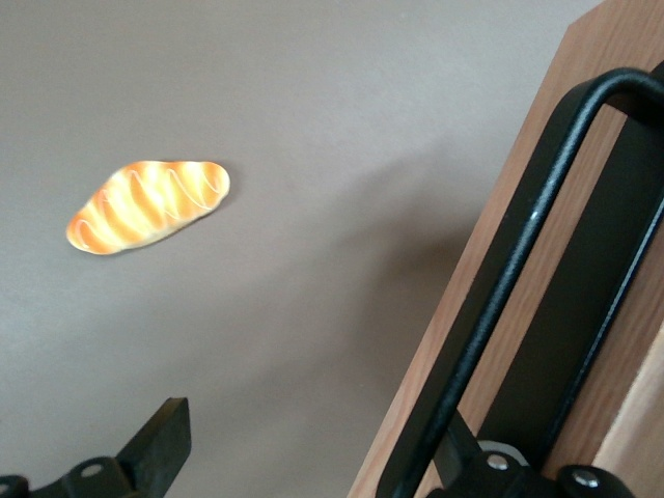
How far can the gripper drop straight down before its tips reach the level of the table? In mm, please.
Roughly 207 millimetres
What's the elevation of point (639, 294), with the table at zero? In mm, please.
Roughly 260 millimetres
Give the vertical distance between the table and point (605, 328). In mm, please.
Roughly 256 millimetres
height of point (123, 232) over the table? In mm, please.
Roughly 30 millimetres
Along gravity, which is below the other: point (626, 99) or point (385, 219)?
Point (385, 219)
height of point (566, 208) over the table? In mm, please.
Roughly 221 millimetres
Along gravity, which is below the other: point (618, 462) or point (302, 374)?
Point (302, 374)
